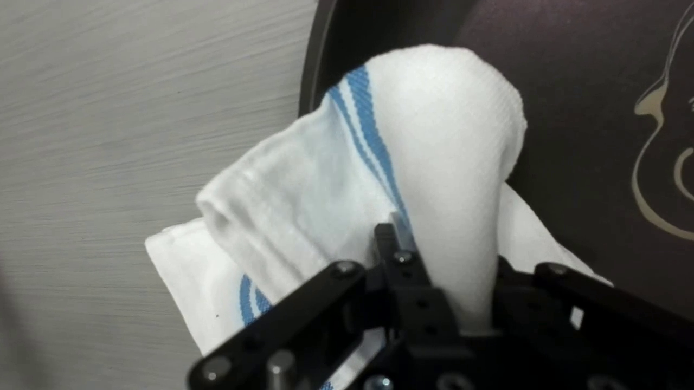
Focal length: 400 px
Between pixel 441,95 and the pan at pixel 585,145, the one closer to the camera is pixel 441,95.
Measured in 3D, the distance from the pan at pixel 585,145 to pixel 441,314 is 12.7 centimeters.
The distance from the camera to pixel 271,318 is 9.8 centimeters.
